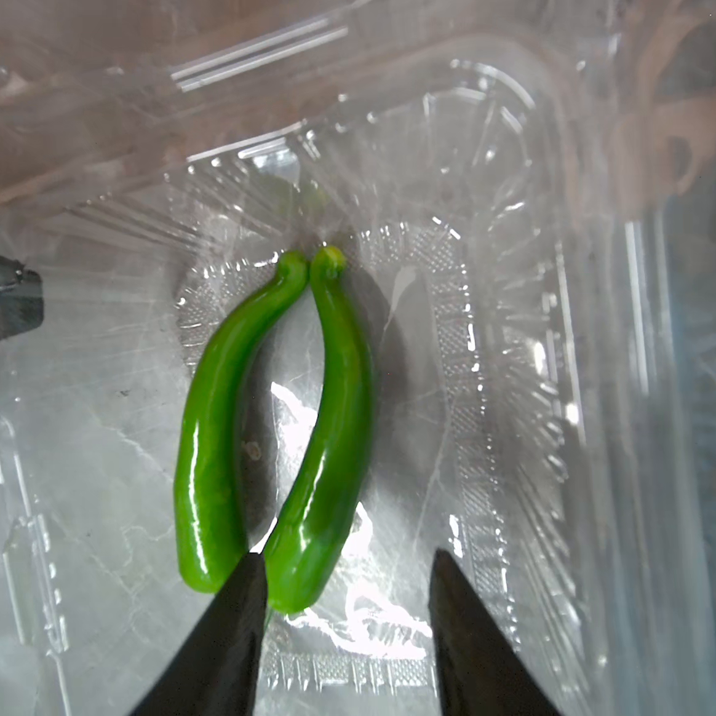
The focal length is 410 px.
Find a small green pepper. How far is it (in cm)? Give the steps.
Position in the image: (208, 509)
Endpoints: (191, 587), (258, 291)
Apparent span = √((258 − 191)² + (587 − 291)²) = 303 px
Real span ≈ 8.9 cm
Depth = focal length × real span / apparent span = 410 × 8.9 / 303 = 12.0 cm
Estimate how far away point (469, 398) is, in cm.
12.4
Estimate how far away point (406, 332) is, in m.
0.13
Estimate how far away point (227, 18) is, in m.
0.13
